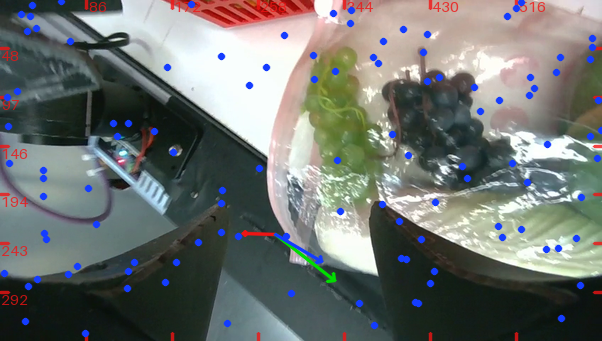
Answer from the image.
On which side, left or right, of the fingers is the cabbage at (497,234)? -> right
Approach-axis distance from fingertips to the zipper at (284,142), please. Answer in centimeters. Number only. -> 7
